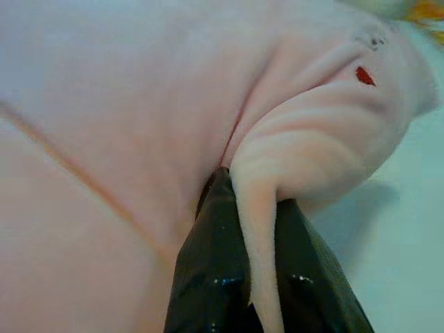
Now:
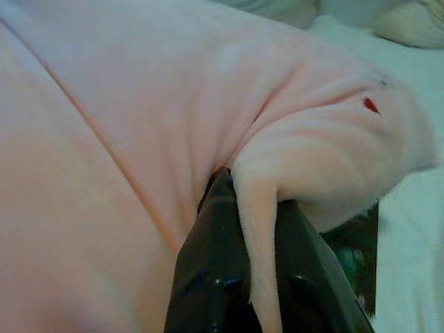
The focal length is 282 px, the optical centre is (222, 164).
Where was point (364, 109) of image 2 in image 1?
moved
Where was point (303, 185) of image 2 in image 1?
moved
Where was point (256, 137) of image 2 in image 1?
moved
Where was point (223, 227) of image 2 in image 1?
on the gripper
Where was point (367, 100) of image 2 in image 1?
moved
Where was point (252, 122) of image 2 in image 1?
moved
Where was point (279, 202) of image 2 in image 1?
on the gripper
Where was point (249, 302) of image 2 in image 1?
on the gripper
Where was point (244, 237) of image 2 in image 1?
on the gripper
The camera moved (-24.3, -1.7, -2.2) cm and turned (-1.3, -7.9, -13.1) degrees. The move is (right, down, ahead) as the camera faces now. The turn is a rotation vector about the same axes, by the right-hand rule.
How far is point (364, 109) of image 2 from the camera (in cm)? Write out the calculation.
Match in image 1: it moved, so can't triangulate
Depth ≈ 10.8 cm
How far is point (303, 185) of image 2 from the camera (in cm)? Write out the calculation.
Match in image 1: it moved, so can't triangulate
Depth ≈ 7.3 cm
